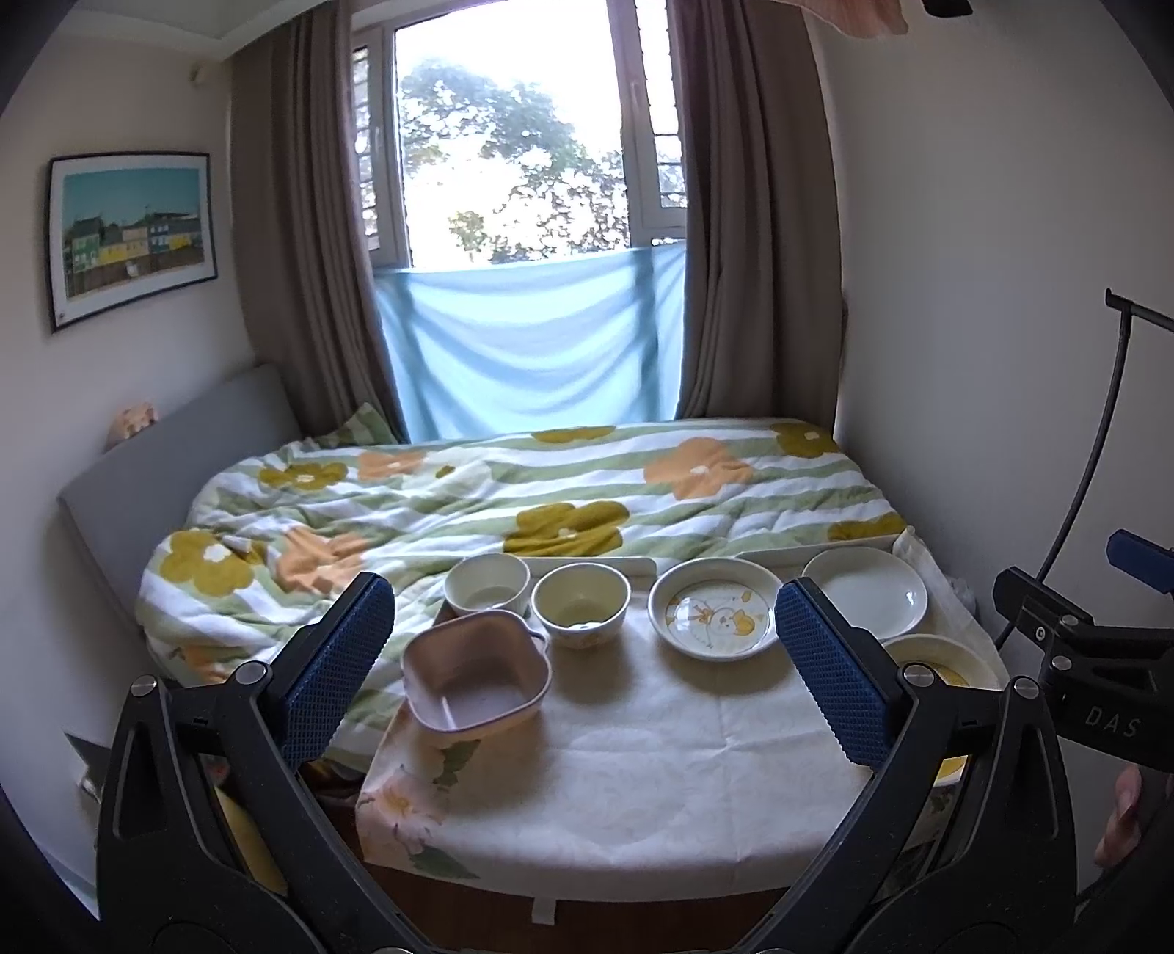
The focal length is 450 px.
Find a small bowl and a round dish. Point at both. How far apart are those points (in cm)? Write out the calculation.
Small bowl: pixel (580, 601), depth ≈ 51.0 cm
Round dish: pixel (711, 607), depth ≈ 50.1 cm
Offset across the image ≈ 15.6 cm
Depth offset = 51.0 - 50.1 = 0.9 cm
Distance = √(offset across the image² + depth offset²) = √(15.6² + 0.9²) = 15.6 cm
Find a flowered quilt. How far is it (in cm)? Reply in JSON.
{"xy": [279, 531], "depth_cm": 88.7}
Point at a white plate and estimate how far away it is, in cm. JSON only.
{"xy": [874, 588], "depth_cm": 47.9}
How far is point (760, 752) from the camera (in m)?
0.32
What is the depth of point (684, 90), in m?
1.04
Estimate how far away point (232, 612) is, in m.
0.64
